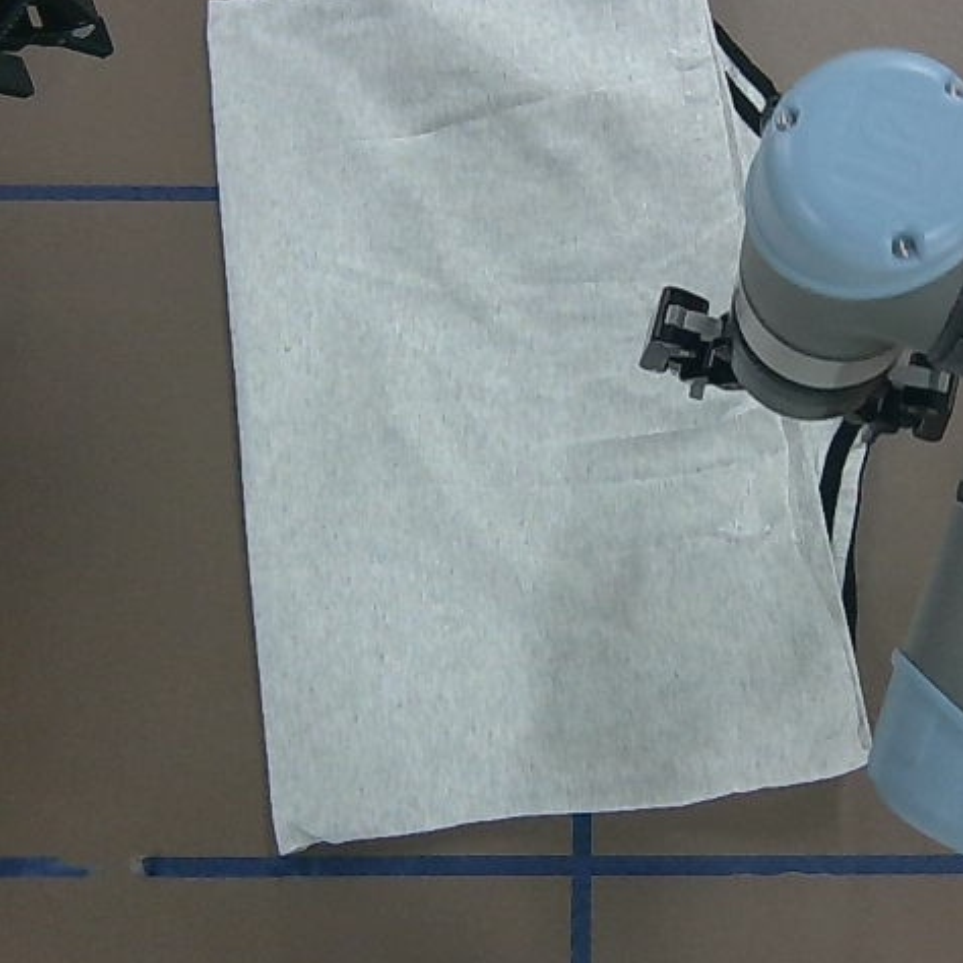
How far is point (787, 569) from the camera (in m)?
0.794
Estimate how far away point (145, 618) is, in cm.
80.0
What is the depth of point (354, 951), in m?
0.738
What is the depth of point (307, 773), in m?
0.760
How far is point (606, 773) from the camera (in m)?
0.759
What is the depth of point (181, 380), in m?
0.853
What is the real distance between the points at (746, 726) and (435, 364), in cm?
28.0
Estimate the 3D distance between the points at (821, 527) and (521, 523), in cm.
17.2
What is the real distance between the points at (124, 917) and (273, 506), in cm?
22.7
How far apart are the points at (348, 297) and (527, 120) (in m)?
0.160
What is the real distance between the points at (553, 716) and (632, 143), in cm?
35.9
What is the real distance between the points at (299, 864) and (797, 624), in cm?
29.7
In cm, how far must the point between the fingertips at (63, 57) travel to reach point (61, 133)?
17.7
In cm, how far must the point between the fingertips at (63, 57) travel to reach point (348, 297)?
21.2
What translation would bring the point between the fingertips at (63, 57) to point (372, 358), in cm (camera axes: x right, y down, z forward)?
14.2, 15.7, 11.2
